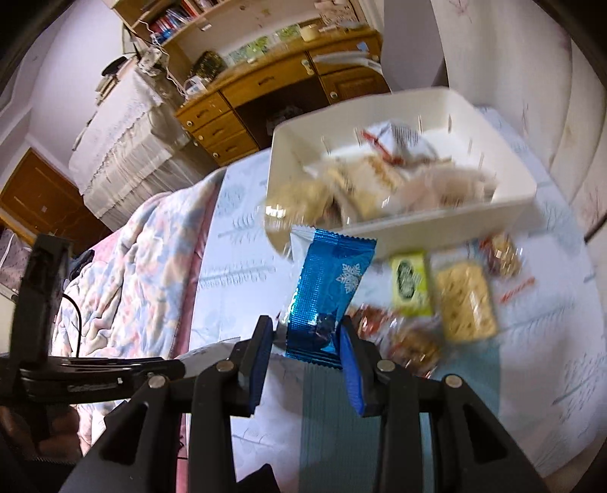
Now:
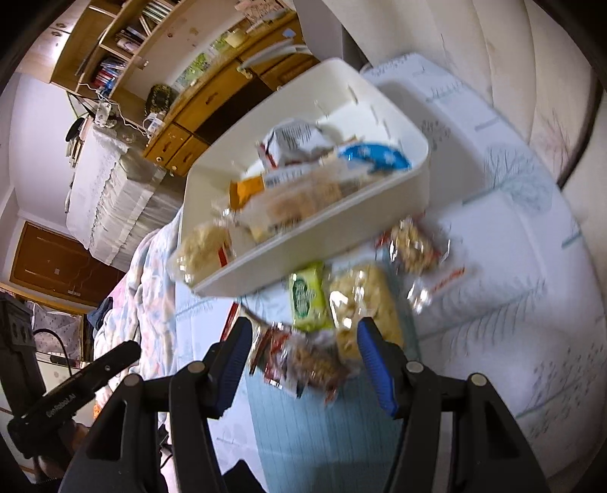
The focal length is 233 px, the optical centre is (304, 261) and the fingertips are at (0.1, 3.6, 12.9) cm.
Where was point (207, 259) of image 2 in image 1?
[316, 215]
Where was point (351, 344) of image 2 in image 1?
[458, 327]
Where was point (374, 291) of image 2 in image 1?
[480, 284]
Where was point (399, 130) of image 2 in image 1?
[503, 165]
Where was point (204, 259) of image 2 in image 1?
[314, 213]
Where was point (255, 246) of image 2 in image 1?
[366, 220]
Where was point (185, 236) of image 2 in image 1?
[280, 186]
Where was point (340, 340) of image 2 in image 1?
[447, 323]
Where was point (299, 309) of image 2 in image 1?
[403, 291]
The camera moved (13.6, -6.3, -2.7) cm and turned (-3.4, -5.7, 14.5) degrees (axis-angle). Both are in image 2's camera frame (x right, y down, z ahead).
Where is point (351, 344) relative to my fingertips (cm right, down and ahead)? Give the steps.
In image 1: (458, 327)
Lens distortion: too large to triangulate
Depth ≈ 19.7 cm
Right of the camera ≈ 4.2 cm
Down from the camera ≈ 7.5 cm
Offset = (right, down, depth) − fingertips = (4.2, 7.5, 19.7) − (0.1, 3.6, 12.9) = (4.1, 3.9, 6.8) cm
Between the fingers? no
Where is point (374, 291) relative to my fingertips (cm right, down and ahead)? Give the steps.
In image 1: (480, 284)
Lens distortion: too large to triangulate
Depth ≈ 19.4 cm
Right of the camera ≈ 6.0 cm
Down from the camera ≈ 2.6 cm
Offset = (right, down, depth) − fingertips = (6.0, 2.6, 19.4) − (0.1, 3.6, 12.9) = (5.9, -1.0, 6.5) cm
Between the fingers? no
